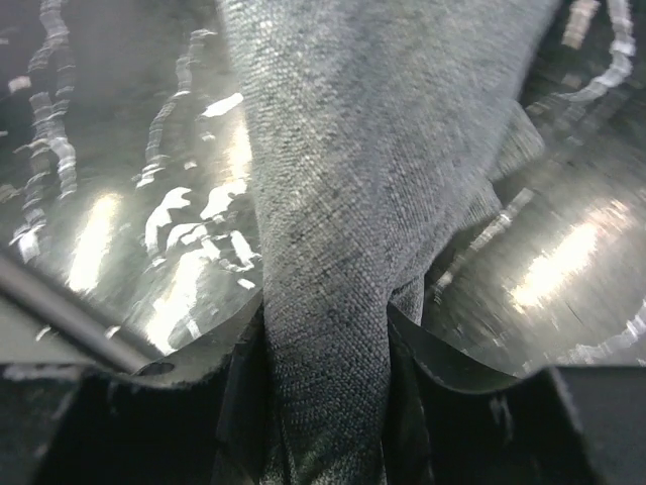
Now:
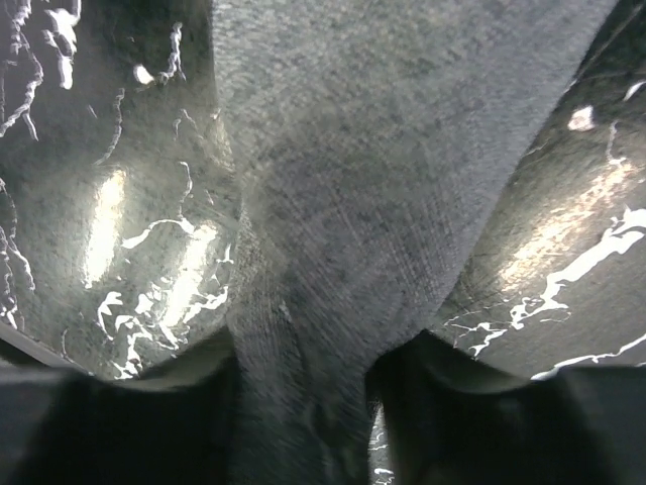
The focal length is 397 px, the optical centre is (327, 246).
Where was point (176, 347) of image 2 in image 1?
[249, 266]
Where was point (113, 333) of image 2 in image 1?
[164, 253]
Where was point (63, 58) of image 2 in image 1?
out of view
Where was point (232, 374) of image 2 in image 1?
on the gripper
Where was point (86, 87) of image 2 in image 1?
out of view
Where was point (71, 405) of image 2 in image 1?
on the gripper
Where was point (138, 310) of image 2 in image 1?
[208, 213]
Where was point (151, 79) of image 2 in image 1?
out of view
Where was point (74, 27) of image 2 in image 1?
out of view
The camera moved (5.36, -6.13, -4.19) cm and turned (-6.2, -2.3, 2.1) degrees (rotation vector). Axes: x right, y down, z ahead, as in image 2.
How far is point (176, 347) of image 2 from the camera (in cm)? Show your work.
Match in image 1: (249, 266)
Lens distortion: small
Corrected for the turn = (249, 266) rotated by (6.2, 2.3, -2.1) degrees = (265, 226)
Shift in y = 226 - 347 = -121 px
Pixels from centre = 226 - 246 = -20 px
Depth = (focal length * move down - pixels from centre * move ahead) / shift = (397 * (-6.13) - (-20) * (-4.19)) / (-121) = (-2433.61 - 83.8) / (-121) = -2517.41 / (-121) = 20.8 cm
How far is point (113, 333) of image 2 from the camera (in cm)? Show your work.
Match in image 1: (164, 253)
Lens distortion: small
Corrected for the turn = (164, 253) rotated by (6.2, 2.3, -2.1) degrees = (181, 216)
Shift in y = 216 - 333 = -117 px
Pixels from centre = 216 - 246 = -30 px
Depth = (focal length * move down - pixels from centre * move ahead) / shift = (397 * (-6.13) - (-30) * (-4.19)) / (-117) = (-2433.61 - 125.7) / (-117) = -2559.31 / (-117) = 21.9 cm
